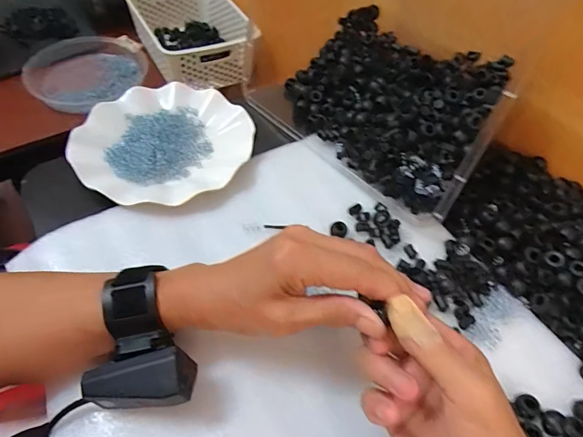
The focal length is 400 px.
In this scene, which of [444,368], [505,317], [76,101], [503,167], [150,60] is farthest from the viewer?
[150,60]

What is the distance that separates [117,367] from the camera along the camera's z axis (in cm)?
26.6

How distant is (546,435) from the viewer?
29.1cm

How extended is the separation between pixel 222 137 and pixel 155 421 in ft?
0.97

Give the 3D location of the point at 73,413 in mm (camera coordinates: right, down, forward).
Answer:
(-155, 137, 284)

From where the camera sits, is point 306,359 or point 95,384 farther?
point 306,359

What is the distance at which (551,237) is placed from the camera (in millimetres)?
387

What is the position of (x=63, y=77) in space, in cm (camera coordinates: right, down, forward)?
(-50.6, -31.3, 86.7)

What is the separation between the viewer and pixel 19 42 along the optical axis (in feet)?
2.91

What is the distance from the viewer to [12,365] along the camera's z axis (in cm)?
28.1

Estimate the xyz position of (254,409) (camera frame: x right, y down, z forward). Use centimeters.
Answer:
(-2.6, 13.5, 28.6)

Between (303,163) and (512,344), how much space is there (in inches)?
10.17

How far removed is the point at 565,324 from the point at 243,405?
0.29m

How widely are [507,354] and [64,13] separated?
115.0 cm

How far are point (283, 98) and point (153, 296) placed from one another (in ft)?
1.13

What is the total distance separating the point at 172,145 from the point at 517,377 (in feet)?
1.26

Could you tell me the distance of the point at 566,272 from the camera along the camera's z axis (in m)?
0.36

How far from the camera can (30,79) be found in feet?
2.79

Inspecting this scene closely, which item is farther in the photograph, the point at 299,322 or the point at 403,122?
the point at 403,122

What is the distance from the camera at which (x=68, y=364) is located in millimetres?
285

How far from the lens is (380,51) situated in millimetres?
500

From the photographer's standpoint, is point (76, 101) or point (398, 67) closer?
point (398, 67)

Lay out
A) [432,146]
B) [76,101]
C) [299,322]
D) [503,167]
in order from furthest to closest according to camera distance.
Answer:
1. [76,101]
2. [503,167]
3. [432,146]
4. [299,322]
